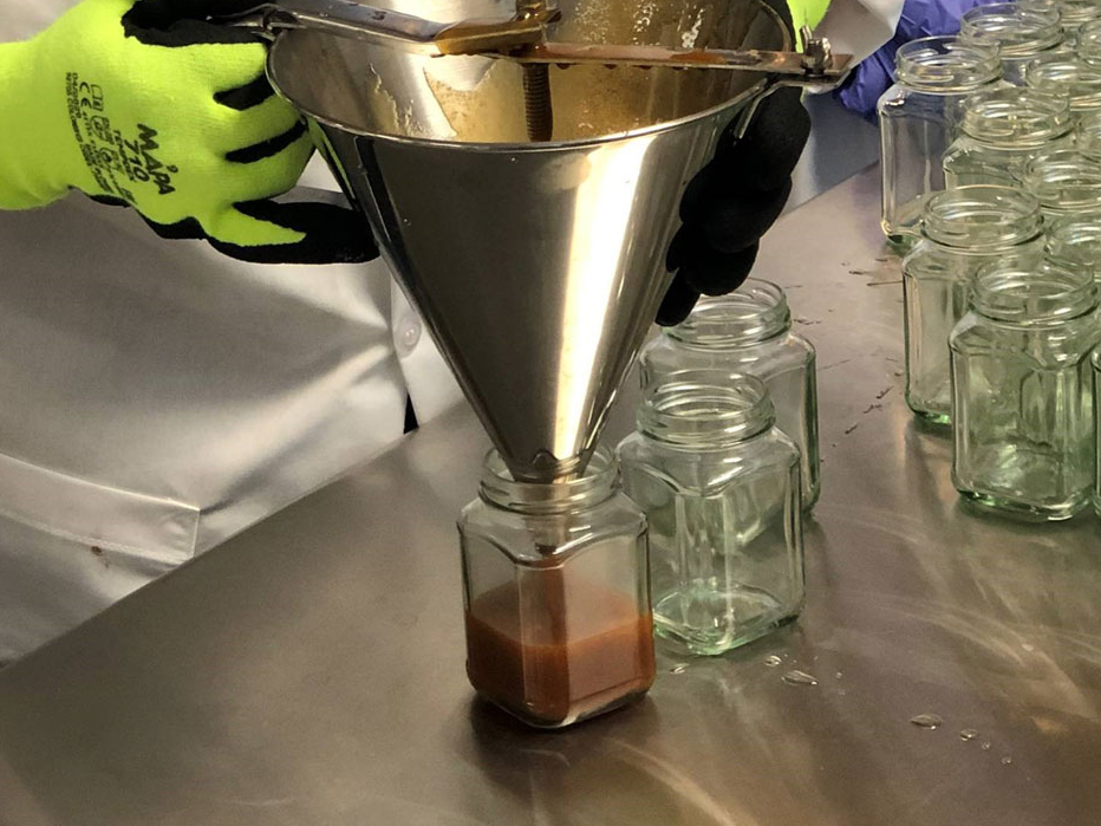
(1) The length of the glass jar at x=717, y=507 is what?
Solution: 10.6 cm
(2) I'd like to know the width of the glass jar at x=717, y=507.
Solution: 5.7 cm
(3) what's the real distance the glass jar at x=717, y=507 to the stainless steel funnel at x=519, y=197
Solution: 19.6 cm
